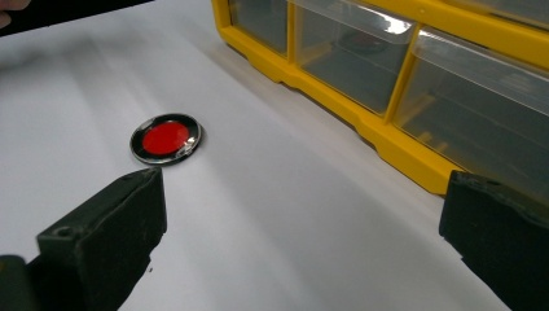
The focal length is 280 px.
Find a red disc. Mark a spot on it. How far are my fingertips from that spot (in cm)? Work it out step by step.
Where the fingertips would meet: pixel (296, 177), depth: about 11.2 cm
Red disc: pixel (165, 139), depth: about 25.1 cm
Ahead = object depth - fingertip depth = 25.1 - 11.2 = 13.9 cm
Right of the fingertips: about -10.6 cm
Down from the fingertips: about -2.4 cm
Distance = sqrt(ahead^2 + right^2 + down^2) = sqrt(13.9^2 + (-10.6)^2 + (-2.4)^2) = 17.6 cm
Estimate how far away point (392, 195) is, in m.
0.21
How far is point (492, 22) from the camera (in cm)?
14.1
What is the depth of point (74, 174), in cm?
23.4
